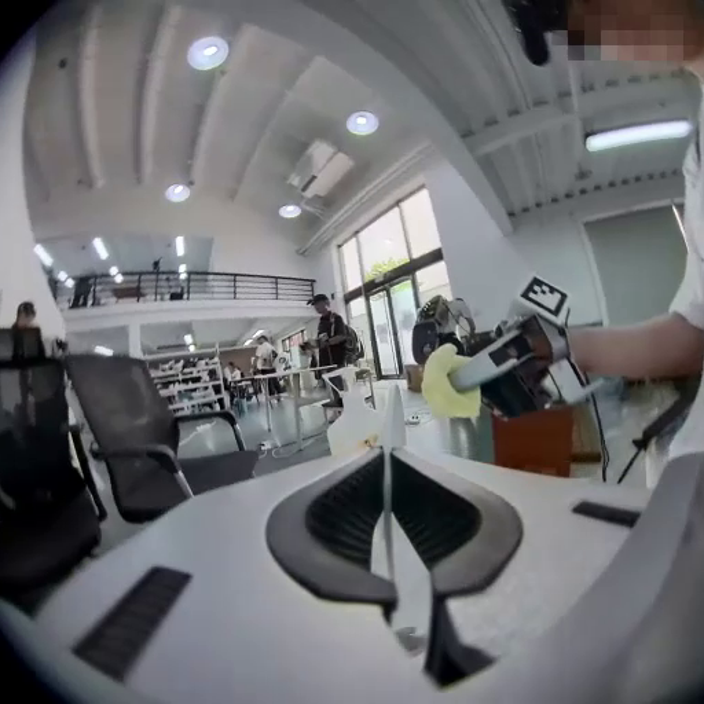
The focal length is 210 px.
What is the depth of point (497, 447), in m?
0.96
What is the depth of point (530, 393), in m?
0.22
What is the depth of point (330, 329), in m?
2.49
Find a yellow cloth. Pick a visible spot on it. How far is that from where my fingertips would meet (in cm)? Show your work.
Where the fingertips would meet: at (398, 443), depth ~ 11.0 cm
Yellow cloth: at (447, 404), depth ~ 21.4 cm
Forward = object depth - fingertip depth = 21.4 - 11.0 = 10.4 cm
Right of the fingertips ~ 6.0 cm
Down from the fingertips ~ 0.8 cm
Distance = sqrt(forward**2 + right**2 + down**2) = sqrt(10.4**2 + 6.0**2 + 0.8**2) = 12.0 cm
